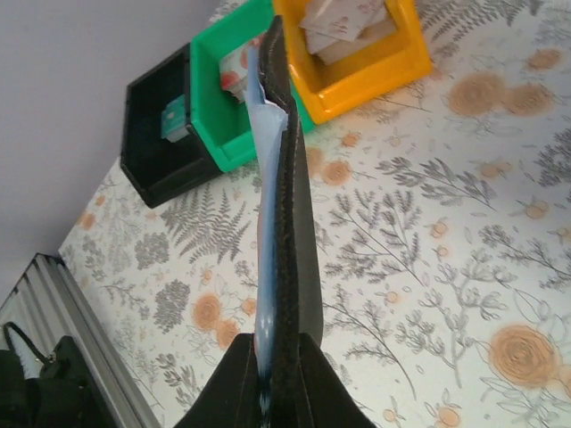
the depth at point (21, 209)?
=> 23.9 in
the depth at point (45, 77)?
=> 21.6 in
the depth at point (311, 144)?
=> 16.7 in
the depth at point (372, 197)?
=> 14.3 in
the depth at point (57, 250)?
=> 26.7 in
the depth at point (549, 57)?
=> 12.8 in
